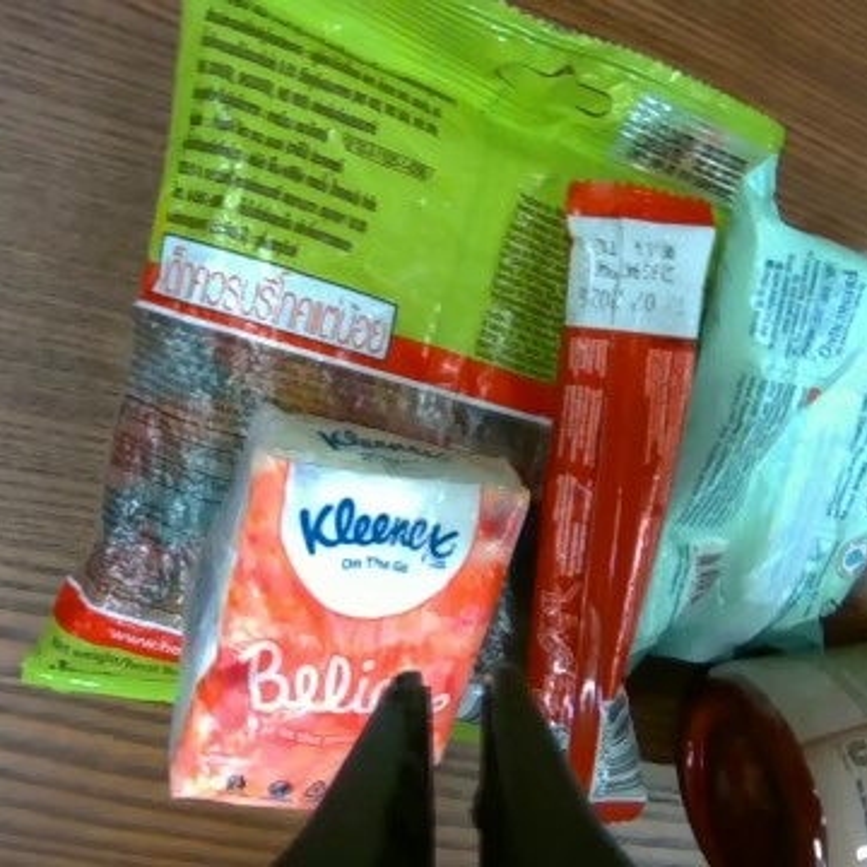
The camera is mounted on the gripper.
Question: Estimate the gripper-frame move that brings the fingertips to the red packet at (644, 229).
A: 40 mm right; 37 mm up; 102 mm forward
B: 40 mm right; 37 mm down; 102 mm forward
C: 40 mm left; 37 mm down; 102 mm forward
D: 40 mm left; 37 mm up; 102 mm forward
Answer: A

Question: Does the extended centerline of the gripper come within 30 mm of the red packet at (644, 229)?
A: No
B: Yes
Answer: A

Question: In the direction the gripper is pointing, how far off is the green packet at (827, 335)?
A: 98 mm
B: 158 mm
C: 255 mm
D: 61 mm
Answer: A

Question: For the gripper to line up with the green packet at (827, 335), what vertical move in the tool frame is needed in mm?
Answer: 15 mm up.

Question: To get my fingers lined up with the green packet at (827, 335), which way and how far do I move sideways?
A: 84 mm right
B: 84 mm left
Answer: A

